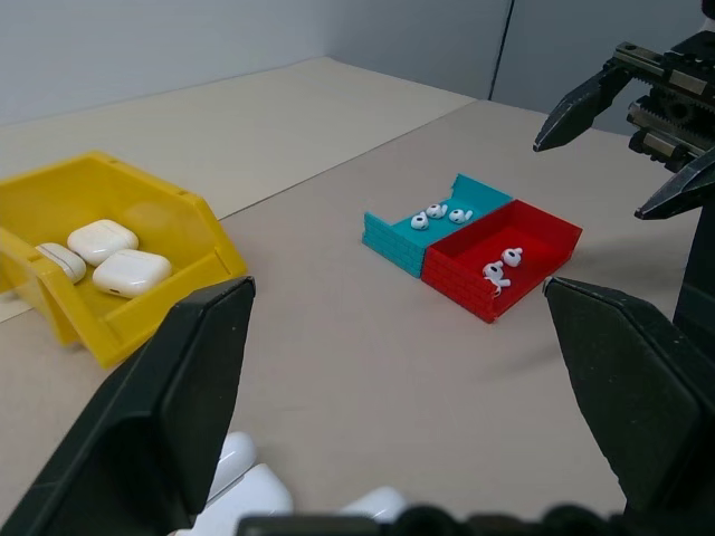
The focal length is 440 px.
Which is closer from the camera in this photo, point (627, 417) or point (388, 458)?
point (627, 417)

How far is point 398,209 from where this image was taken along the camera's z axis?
0.450m

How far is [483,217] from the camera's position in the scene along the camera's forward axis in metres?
0.395

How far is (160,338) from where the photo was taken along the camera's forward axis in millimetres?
70

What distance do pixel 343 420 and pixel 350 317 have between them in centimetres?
8.5

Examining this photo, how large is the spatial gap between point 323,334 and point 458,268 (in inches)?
4.39

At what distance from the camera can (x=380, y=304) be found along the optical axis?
331 mm

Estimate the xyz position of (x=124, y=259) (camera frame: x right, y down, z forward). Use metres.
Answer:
(-0.163, -0.007, 0.307)

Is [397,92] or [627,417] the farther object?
[397,92]

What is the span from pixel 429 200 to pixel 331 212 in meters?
0.109

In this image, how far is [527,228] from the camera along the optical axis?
420 millimetres

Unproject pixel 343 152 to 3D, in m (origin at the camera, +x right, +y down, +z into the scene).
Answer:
(-0.018, -0.147, 0.549)

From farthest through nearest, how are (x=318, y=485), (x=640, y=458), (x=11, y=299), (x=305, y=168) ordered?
(x=305, y=168) → (x=11, y=299) → (x=318, y=485) → (x=640, y=458)

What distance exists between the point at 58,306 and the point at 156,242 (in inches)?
4.07

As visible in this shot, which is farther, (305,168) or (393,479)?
(305,168)

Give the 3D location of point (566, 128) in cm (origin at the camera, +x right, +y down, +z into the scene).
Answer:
(11.4, -7.7, 23.8)

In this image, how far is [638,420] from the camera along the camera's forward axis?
7.1 cm

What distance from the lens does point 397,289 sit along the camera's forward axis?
34.6cm

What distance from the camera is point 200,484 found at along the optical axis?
7.0cm

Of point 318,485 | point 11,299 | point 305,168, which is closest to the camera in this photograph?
point 318,485

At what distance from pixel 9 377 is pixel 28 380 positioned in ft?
0.039

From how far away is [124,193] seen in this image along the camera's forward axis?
0.337 meters
